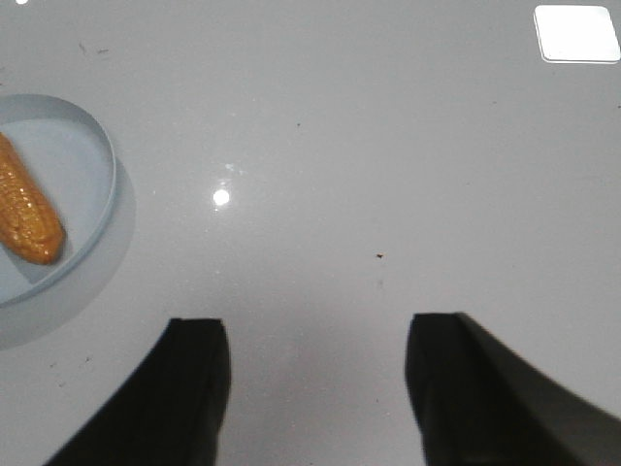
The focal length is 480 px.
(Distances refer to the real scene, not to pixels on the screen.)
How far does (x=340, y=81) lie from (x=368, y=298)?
0.20 metres

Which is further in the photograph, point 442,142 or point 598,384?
point 442,142

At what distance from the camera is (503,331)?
31.0 centimetres

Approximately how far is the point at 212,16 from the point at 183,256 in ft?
0.82

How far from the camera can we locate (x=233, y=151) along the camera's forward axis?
386 millimetres

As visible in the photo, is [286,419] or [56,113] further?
[56,113]

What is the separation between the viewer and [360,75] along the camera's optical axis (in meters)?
0.42

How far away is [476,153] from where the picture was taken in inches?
14.73

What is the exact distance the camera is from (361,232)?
34.7 centimetres

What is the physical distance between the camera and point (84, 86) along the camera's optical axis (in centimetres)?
42.5

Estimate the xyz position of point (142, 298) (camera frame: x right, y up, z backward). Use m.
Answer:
(-0.114, -0.053, -0.331)

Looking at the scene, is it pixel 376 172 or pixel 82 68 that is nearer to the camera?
pixel 376 172

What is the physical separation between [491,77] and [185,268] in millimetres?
298

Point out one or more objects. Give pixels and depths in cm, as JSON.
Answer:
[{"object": "plate", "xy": [92, 160], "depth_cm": 38.7}]

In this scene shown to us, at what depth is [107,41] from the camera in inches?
17.72

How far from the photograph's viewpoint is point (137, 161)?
0.39m

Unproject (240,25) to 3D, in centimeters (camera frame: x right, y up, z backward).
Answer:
(-6.3, 18.5, -45.3)

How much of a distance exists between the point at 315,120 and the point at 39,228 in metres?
0.22
